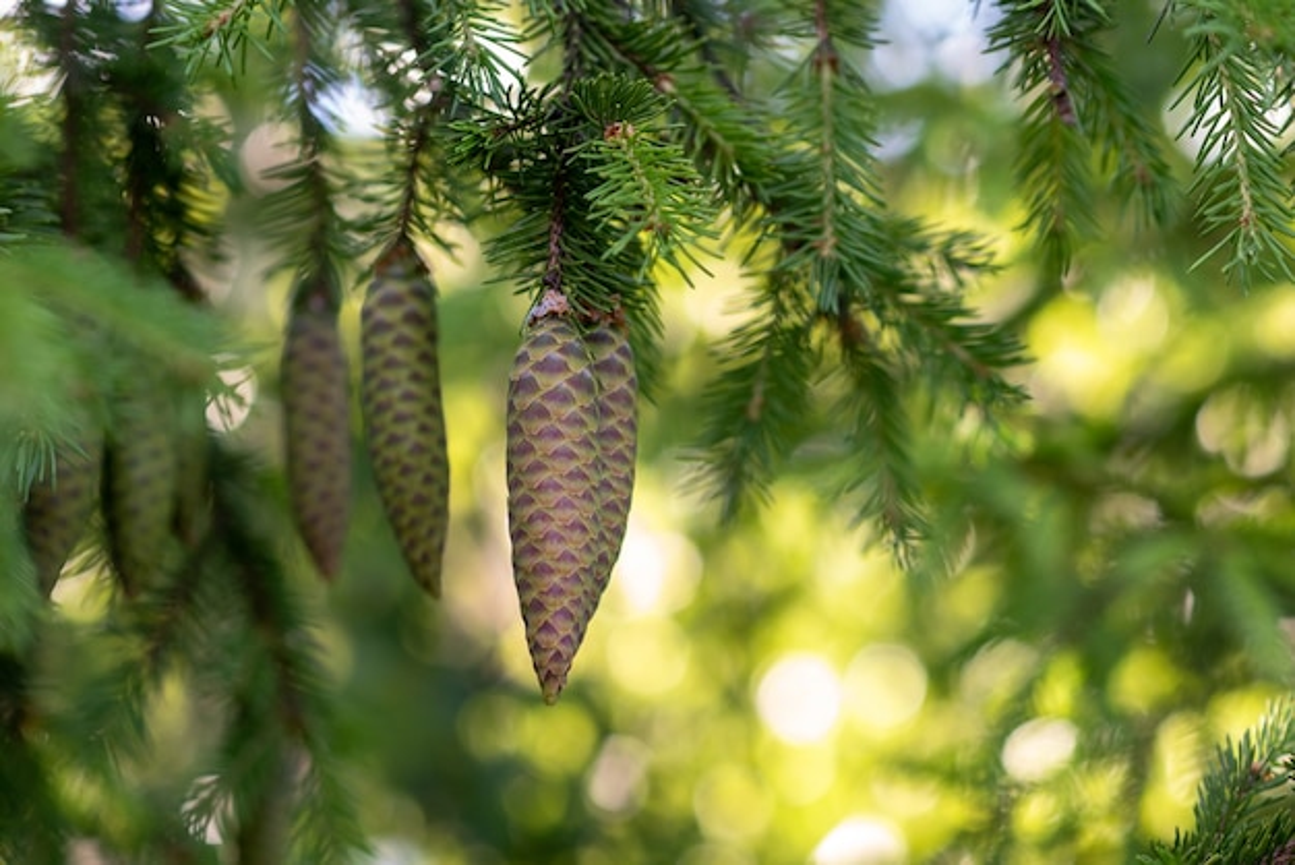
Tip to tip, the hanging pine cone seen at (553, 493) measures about 4.7 in.
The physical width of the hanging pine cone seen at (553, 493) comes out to 1.0 in.
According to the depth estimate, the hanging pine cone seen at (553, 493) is 24.1 in from the camera.
